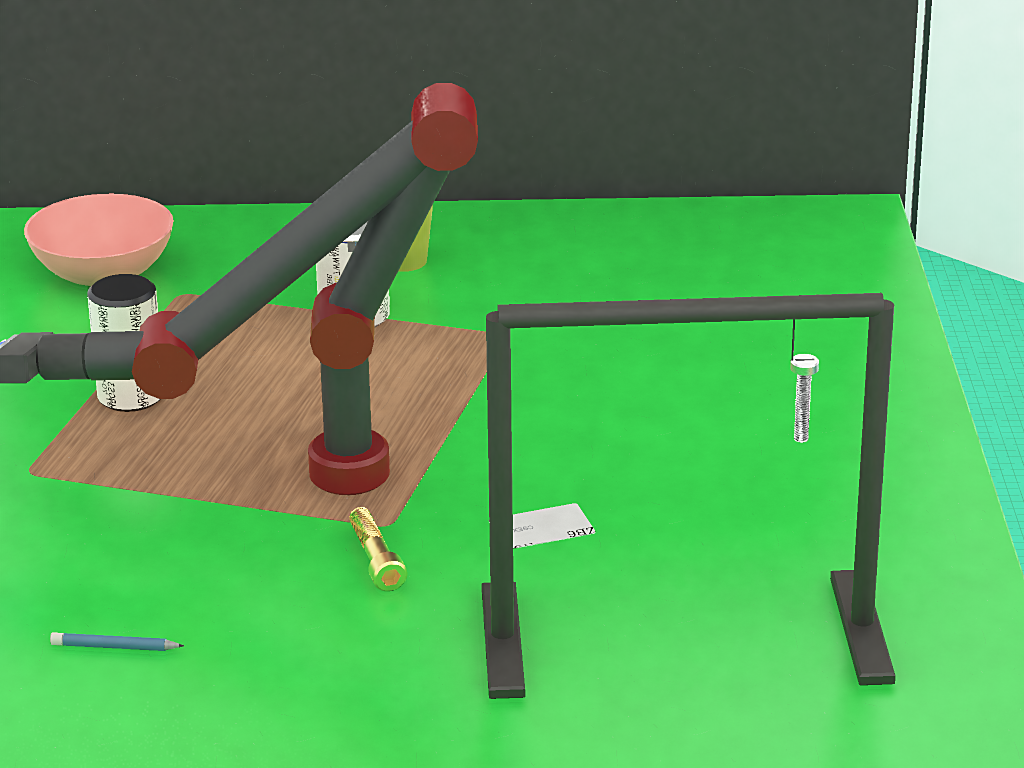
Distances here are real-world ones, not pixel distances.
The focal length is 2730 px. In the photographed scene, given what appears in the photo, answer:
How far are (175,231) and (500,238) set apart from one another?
1.186 ft

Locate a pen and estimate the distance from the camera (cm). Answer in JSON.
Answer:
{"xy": [112, 641], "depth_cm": 231.1}

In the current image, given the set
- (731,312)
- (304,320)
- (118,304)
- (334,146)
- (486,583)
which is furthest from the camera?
(334,146)

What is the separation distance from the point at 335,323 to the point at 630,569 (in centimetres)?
34.3

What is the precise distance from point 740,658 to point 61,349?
2.195 feet

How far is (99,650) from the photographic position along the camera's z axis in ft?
7.594

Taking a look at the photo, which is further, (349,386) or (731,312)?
(349,386)

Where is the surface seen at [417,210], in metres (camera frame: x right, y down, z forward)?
(-0.083, -0.153, 2.404)

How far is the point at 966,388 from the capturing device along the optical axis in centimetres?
452.1

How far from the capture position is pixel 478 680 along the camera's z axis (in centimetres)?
227.1

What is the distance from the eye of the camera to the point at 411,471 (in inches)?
101.01

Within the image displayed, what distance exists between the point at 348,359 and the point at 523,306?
345 mm

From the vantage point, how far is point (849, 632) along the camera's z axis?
2306 mm

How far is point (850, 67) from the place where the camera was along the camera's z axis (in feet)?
9.959

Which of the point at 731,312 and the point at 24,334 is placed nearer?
the point at 731,312

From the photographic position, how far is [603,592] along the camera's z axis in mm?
2384

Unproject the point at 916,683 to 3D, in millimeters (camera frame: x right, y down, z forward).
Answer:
(335, 248, 2260)

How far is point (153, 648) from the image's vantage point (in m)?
2.308
